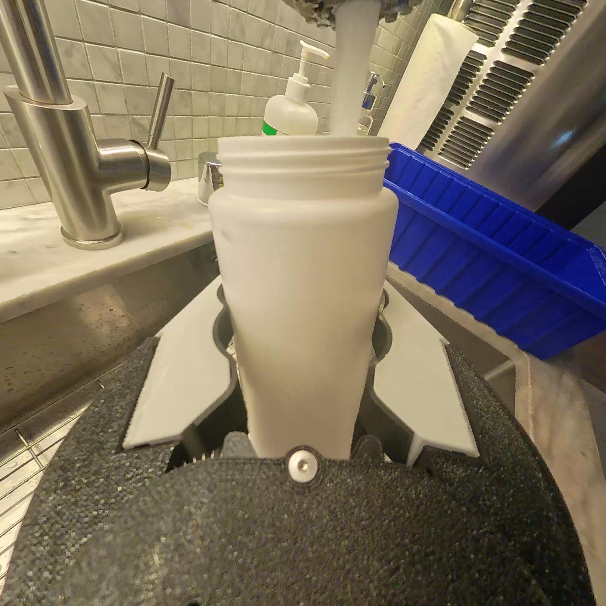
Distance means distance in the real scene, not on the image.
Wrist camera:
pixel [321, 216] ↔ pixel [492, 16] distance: 92cm.
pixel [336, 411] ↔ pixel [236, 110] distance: 46cm.
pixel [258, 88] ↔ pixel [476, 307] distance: 47cm.
